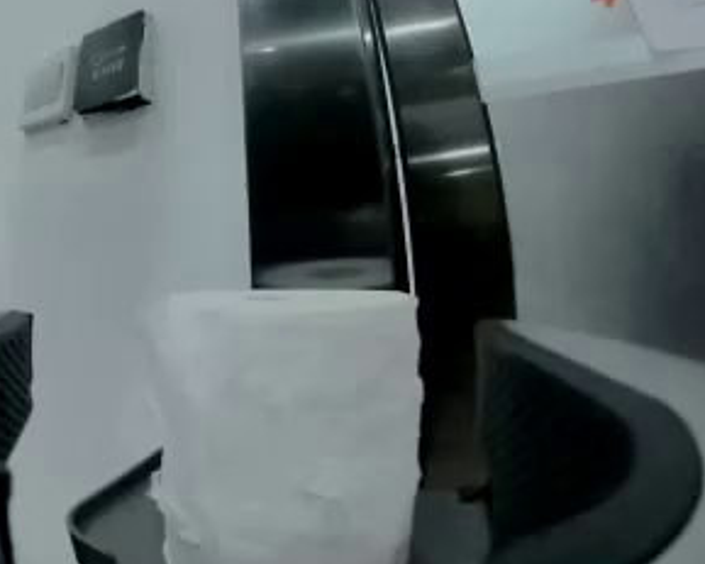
Q1. Please determine how far apart the surface at (106, 167) and the surface at (215, 203) are. [centimetres] Round it.
A1. 12 cm

Q2. Compared with the surface at (469, 23), is the surface at (59, 352) closer to the camera?
A2. Yes

Q3. which one closer to camera, the surface at (215, 203) or the surface at (389, 1)?
A3. The surface at (215, 203), by the look of it.

